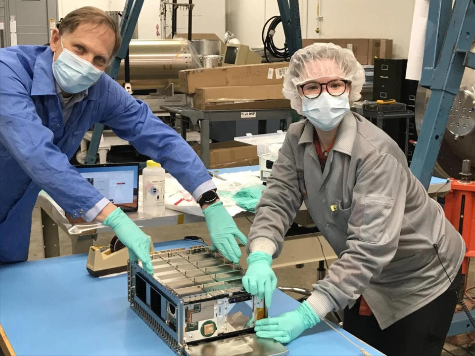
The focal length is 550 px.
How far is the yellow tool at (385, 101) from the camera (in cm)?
433.2
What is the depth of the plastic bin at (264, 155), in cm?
238.9
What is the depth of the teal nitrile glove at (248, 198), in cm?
215.6
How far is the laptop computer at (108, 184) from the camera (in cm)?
197.9
